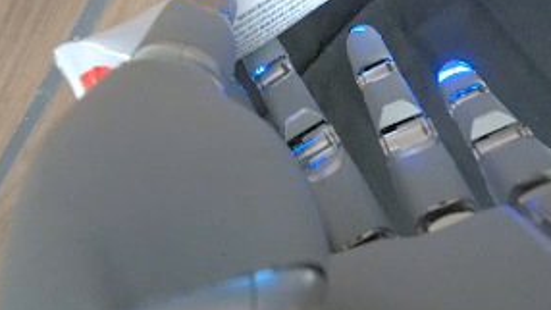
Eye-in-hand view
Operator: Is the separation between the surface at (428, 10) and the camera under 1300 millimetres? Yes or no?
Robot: yes
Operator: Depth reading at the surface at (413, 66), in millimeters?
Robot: roughly 585 millimetres
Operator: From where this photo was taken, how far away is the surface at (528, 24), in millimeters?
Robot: roughly 524 millimetres
